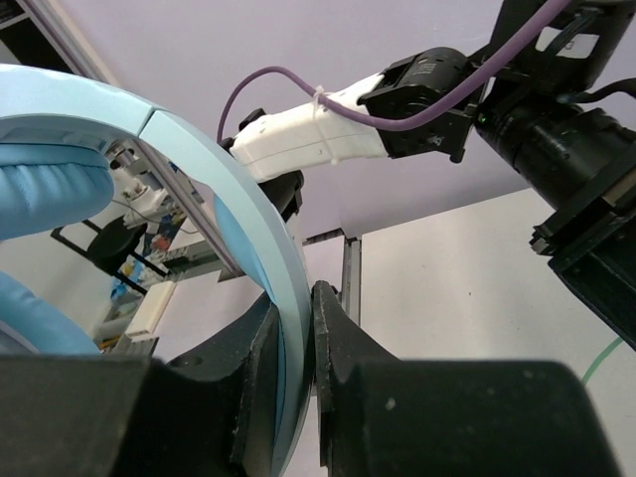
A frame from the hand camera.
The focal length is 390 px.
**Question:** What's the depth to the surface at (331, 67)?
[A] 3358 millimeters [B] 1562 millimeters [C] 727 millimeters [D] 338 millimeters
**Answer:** C

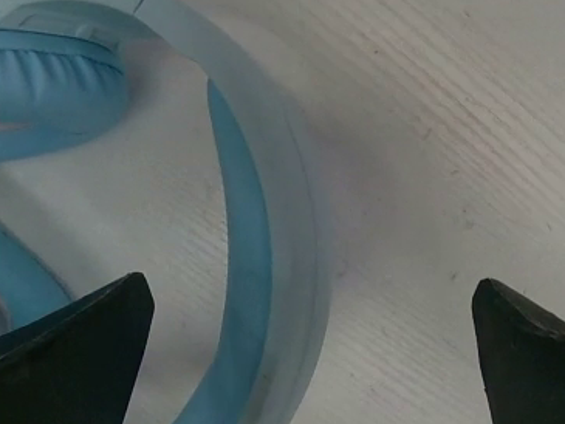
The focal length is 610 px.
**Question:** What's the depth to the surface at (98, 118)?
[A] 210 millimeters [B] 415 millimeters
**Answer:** A

